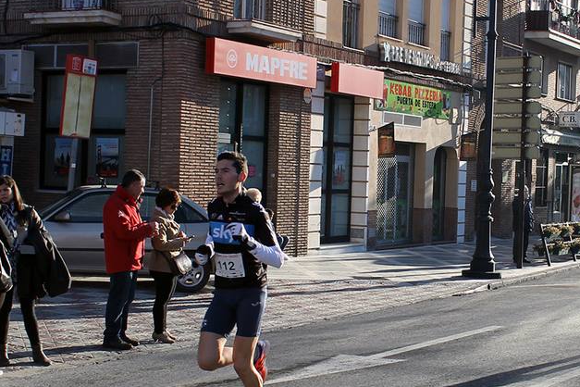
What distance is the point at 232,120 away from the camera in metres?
21.4

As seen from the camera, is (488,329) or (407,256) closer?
(488,329)

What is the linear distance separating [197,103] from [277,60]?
2.13m

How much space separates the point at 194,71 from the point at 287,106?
2.95m

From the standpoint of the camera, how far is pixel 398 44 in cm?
2598

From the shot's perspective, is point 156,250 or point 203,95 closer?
point 156,250

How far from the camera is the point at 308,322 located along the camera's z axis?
13.3 m

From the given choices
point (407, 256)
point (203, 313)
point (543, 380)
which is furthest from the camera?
point (407, 256)

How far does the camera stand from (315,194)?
23.3 meters

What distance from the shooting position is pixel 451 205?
29.2 meters

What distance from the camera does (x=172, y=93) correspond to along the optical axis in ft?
65.1

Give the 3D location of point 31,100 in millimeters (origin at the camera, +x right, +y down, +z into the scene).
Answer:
(-5052, -1817, 21466)

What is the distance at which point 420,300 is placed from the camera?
1605cm

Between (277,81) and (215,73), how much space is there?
1.68 metres

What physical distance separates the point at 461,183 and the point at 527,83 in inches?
321

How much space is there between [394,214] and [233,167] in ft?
67.4

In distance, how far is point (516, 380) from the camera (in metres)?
8.83

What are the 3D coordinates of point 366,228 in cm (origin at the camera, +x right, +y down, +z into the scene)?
(184, 83, 2512)

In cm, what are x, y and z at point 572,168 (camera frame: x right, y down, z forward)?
(846, -78, 3091)

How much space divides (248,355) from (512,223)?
27910 mm

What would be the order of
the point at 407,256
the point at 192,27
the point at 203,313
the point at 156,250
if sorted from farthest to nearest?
the point at 407,256
the point at 192,27
the point at 203,313
the point at 156,250

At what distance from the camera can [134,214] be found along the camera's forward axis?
10.7 meters

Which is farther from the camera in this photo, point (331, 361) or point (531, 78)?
point (531, 78)
